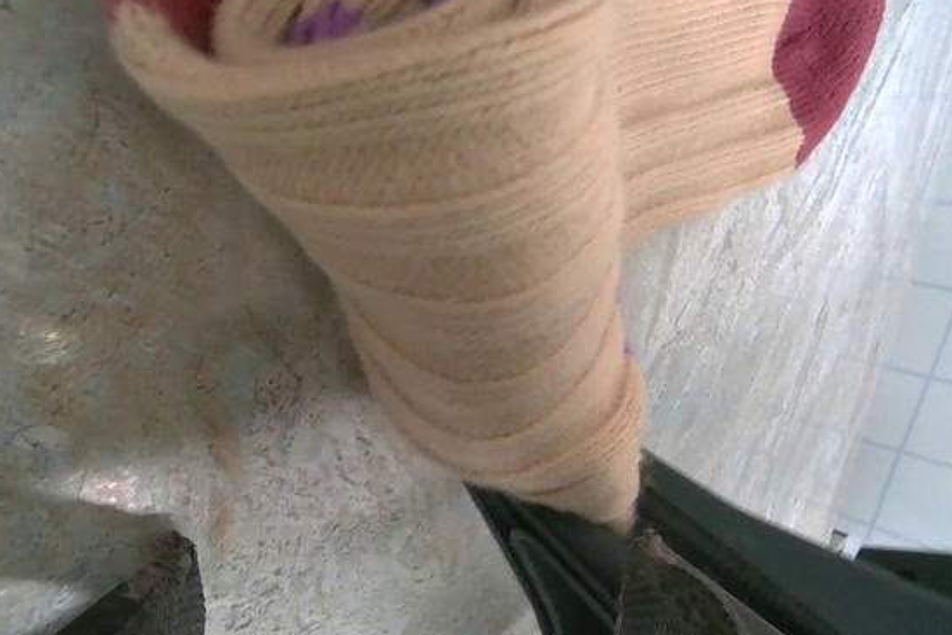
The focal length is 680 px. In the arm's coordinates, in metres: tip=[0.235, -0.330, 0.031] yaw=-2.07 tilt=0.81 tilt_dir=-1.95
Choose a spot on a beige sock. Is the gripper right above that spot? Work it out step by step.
Beige sock: pixel (456, 241)
Going straight down, the gripper lands at: (307, 510)
Offset right in the image ≈ -0.005 m (measured parallel to the ground, though from here the point appears right of the landing spot)
Offset up in the image ≈ 0.051 m
Image right, in the arm's axes = (cos(yaw), sin(yaw)) = (cos(-2.07), sin(-2.07)) = (-0.479, -0.878)
Image up, in the arm's axes = (-sin(yaw), cos(yaw)) = (0.878, -0.479)
Move = offset right × image right + offset up × image up = -0.005 × (-0.479, -0.878) + 0.051 × (0.878, -0.479) = (0.047, -0.020) m
New position = tip + move = (0.235, -0.330) + (0.047, -0.020) = (0.282, -0.350) m
Length of the move = √(0.047² + (-0.020)²) = 0.051 m
Lined up (within 0.02 m)? 0.051 ≥ 0.02, so no
